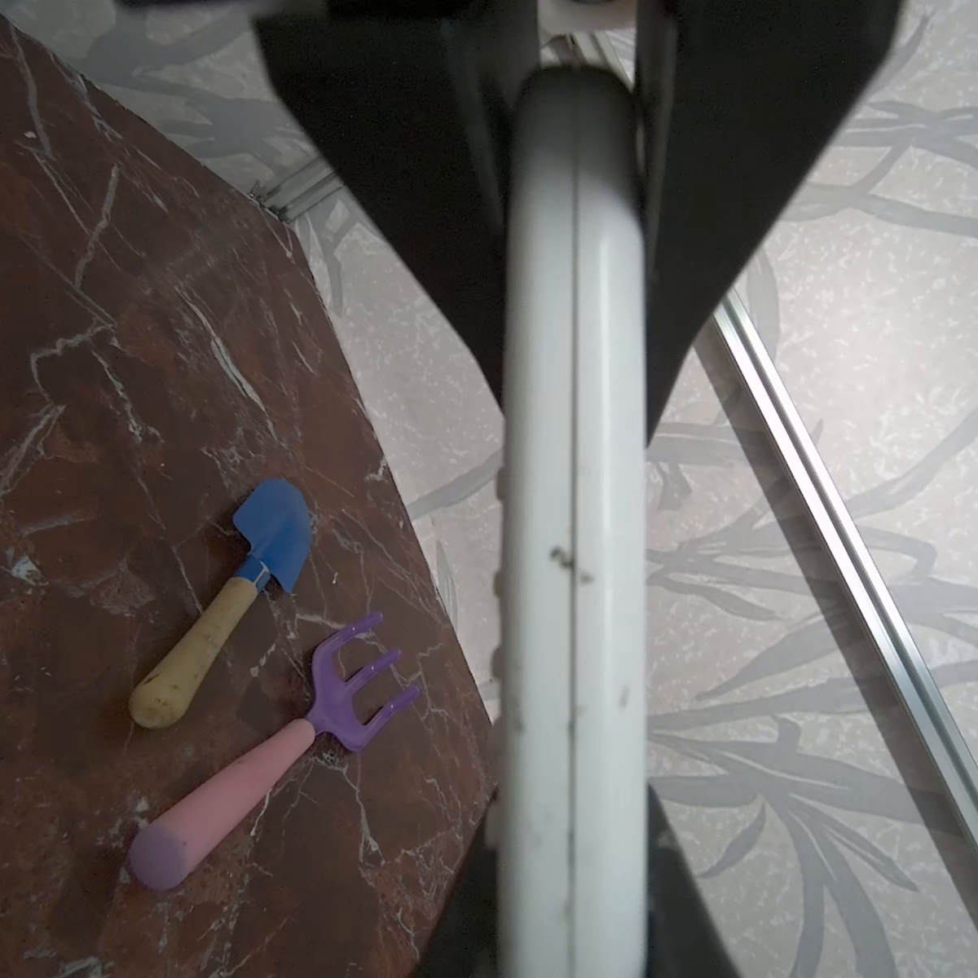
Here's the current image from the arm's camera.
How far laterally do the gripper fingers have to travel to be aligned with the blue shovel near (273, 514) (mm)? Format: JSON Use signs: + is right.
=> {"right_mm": -199}
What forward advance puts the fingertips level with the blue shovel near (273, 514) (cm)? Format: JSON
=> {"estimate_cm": 27.7}
